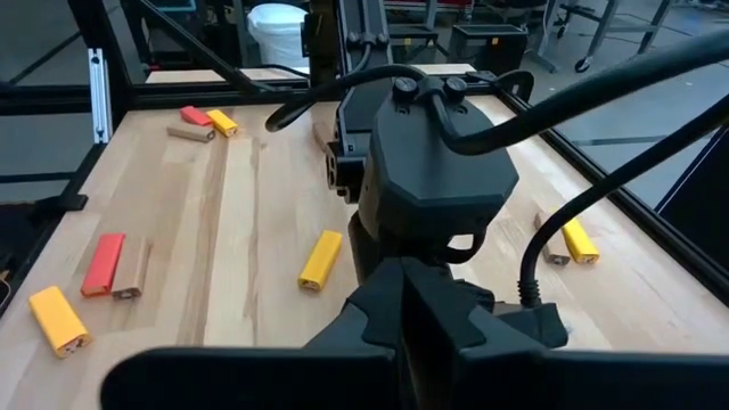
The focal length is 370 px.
For a person standing opposite the camera and facing it, which side of the red block at <103, 268> is the yellow block at <314, 273> on from their point of view, right or left? left
Suppose the red block at <103, 268> stays put and the yellow block at <314, 273> is blown away from it. Would the yellow block at <314, 273> drift to the right in the photo? yes
